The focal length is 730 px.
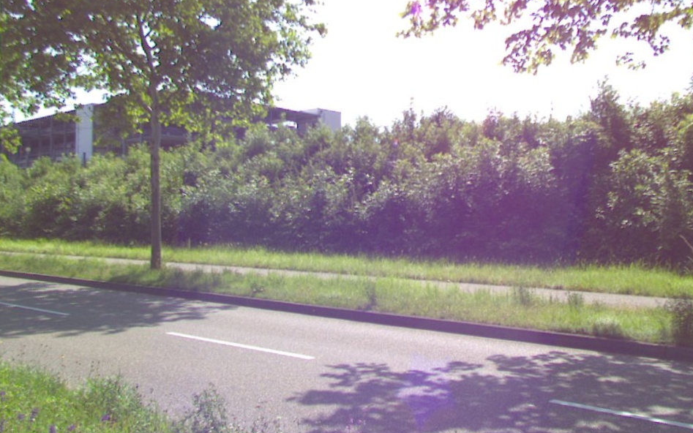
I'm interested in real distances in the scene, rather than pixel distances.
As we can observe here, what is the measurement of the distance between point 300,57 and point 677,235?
1194 centimetres

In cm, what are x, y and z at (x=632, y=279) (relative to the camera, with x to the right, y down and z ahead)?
(719, 153, 1807)

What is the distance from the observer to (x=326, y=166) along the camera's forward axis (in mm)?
34942

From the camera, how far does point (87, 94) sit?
77.3ft

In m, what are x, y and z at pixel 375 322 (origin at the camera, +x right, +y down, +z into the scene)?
(0.48, 1.65, 11.77)

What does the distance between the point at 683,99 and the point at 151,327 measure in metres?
21.7

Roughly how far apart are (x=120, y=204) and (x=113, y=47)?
21.9 m

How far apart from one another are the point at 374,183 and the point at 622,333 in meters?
22.6

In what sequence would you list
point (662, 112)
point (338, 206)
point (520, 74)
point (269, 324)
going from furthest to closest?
1. point (338, 206)
2. point (662, 112)
3. point (520, 74)
4. point (269, 324)

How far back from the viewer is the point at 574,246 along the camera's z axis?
22.9 m

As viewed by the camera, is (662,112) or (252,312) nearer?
(252,312)

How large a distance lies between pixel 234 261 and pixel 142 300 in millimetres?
12312

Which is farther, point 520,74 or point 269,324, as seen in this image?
point 520,74

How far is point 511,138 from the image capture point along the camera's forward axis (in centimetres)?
2740

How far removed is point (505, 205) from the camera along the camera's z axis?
981 inches

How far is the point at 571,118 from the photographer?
25.7 metres

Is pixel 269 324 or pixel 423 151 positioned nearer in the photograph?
pixel 269 324

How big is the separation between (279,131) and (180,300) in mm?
28687

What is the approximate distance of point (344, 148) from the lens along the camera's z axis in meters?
34.7

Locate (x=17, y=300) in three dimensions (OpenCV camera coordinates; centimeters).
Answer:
(-679, 169, 1539)

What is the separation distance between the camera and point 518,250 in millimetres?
23484

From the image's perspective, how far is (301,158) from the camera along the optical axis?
3894 cm

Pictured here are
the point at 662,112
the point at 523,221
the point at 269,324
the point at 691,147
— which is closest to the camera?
the point at 269,324
